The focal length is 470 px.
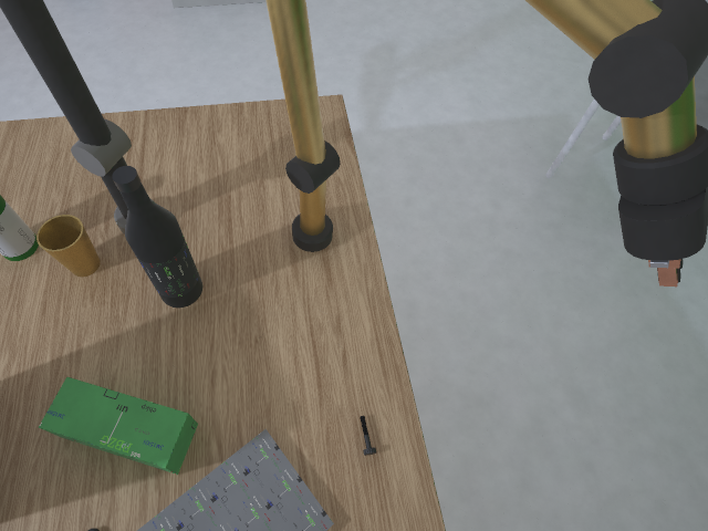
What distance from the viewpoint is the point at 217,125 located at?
102.8 centimetres

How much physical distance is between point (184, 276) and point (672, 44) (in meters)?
0.647

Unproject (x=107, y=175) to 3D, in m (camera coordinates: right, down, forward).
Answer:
(-0.403, -0.148, 0.731)

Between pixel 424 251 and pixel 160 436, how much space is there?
4.276 feet

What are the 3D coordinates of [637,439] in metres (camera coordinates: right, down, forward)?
(0.850, 0.526, 1.490)

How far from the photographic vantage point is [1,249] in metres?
0.777

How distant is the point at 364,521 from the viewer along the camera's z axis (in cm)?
65.6

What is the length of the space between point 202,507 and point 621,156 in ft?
2.100

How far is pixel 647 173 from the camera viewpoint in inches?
14.89

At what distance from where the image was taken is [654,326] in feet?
5.566

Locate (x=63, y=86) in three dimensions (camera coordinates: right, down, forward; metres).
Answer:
(-0.386, -0.238, 0.588)

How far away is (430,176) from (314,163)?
1350 millimetres

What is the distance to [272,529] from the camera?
24.56 inches

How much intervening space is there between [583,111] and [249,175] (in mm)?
1886

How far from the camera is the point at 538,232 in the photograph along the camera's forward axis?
6.126ft

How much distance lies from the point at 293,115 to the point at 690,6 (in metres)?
0.431

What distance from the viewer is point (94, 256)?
795mm

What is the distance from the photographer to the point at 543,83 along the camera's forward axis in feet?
7.674
